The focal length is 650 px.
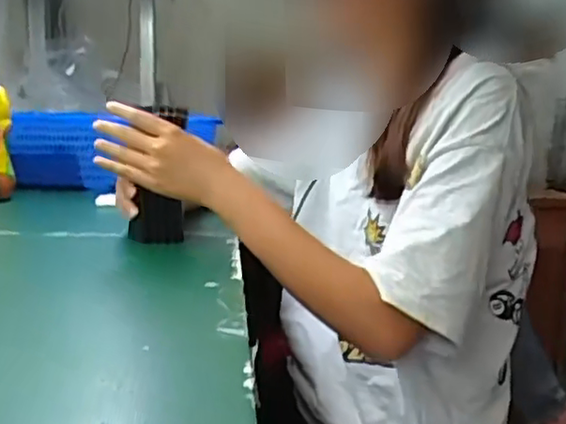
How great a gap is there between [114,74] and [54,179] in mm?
568

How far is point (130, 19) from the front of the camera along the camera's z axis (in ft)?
4.587

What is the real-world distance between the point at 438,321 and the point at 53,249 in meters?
0.407

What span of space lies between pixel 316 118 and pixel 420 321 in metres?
0.428

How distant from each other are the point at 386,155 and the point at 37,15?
1047 mm

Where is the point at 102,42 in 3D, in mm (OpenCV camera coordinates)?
(-410, -386, 1476)

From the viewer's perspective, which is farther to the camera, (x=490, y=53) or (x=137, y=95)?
(x=490, y=53)

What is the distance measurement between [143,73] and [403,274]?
1092 millimetres

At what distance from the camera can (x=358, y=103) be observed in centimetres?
93.8

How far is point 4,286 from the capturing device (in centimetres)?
63.6

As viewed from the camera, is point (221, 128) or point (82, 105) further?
point (82, 105)

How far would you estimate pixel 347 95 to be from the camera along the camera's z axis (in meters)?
0.918

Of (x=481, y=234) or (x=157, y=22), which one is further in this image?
(x=157, y=22)

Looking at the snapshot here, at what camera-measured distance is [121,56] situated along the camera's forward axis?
1.525 m

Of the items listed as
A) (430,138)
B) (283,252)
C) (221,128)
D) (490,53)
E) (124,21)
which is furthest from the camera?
(490,53)

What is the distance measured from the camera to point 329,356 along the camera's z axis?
82.7 cm

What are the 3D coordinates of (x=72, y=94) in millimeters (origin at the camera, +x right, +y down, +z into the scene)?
(-467, -261, 1438)

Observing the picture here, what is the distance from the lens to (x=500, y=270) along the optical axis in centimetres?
78.0

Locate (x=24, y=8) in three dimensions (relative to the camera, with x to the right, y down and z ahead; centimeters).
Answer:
(-57.3, -45.1, 143.8)

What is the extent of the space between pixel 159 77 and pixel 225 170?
101.6cm

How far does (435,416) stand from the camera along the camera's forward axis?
76.2 cm

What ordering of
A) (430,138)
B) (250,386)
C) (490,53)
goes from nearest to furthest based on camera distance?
(250,386)
(430,138)
(490,53)

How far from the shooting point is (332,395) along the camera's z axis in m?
0.813
